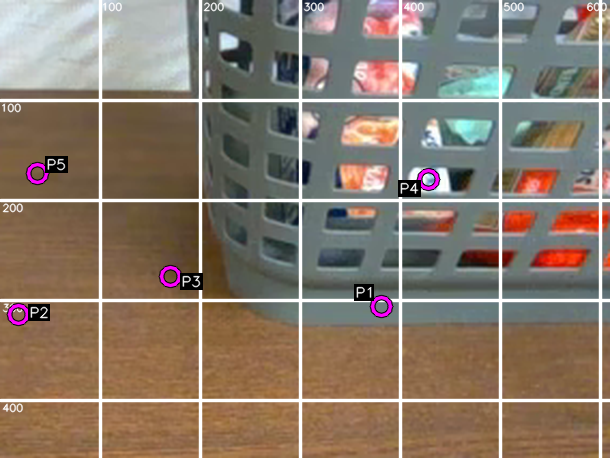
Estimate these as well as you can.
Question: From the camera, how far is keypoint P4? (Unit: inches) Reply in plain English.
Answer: The scene depth at keypoint P4 is 12.5 in.

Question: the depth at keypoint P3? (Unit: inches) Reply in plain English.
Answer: Keypoint P3 has a depth from the camera of 15.4 in.

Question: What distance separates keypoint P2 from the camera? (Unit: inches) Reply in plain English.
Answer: The z-distance from the camera to keypoint P2 is 13.5 in.

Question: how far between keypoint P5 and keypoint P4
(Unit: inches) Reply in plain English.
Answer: distance from keypoint P5 to keypoint P4 is roughly 11.0 in

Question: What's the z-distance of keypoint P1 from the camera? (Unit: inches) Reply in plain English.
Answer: By my estimate, keypoint P1 is 14.5 in from the camera.

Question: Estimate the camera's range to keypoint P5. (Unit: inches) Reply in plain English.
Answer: The z-distance from the camera to keypoint P5 is 18.3 in.

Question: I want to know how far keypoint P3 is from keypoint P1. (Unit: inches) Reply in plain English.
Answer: The vector from keypoint P3 to keypoint P1 has a length of 4.6 in.

